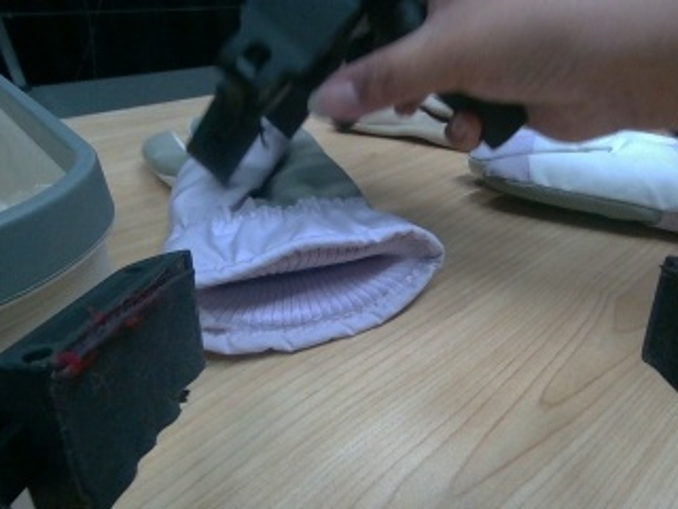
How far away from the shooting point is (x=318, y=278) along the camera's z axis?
19.5cm

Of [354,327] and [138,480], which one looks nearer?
[138,480]

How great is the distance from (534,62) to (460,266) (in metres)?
0.11

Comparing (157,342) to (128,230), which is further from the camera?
(128,230)

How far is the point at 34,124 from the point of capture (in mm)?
151

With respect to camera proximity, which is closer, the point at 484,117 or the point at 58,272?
the point at 58,272

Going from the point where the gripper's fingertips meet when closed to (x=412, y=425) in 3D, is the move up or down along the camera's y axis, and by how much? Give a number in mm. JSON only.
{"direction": "down", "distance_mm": 50}

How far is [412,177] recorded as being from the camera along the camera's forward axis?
1.076 feet

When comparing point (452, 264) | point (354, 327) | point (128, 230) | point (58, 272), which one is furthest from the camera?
point (128, 230)

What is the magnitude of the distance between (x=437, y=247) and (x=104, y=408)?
153mm

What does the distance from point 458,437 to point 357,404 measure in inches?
1.43

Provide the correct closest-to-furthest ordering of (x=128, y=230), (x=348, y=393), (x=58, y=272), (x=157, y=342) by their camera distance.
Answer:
(x=157, y=342)
(x=58, y=272)
(x=348, y=393)
(x=128, y=230)

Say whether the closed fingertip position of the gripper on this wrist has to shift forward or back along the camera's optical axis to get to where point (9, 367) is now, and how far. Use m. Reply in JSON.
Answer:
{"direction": "back", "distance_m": 0.056}

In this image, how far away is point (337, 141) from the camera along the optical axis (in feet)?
1.29

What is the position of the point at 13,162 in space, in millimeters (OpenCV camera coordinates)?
(-163, -47, 246)

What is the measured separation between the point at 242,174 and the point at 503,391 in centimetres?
15.4

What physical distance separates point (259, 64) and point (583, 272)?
0.18m

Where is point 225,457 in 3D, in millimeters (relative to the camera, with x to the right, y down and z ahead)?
(-35, 63, 147)

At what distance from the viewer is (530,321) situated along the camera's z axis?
0.637 feet

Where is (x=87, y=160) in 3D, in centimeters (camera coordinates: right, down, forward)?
(-5.9, -2.2, 11.3)

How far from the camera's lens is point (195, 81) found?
98.2 centimetres

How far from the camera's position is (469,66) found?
0.16m

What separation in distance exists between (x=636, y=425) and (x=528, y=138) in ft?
0.60

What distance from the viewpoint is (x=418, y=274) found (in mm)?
201

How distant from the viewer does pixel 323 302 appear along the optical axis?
187 millimetres

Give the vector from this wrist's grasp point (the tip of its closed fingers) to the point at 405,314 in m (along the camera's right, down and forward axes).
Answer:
(0.010, 0.019, 0.089)

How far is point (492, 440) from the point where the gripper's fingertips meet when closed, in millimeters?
70
